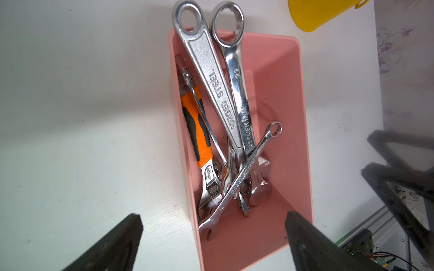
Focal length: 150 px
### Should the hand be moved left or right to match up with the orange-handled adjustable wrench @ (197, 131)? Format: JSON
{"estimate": "left"}

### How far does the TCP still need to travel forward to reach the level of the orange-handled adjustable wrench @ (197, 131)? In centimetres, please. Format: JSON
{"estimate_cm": 11.6}

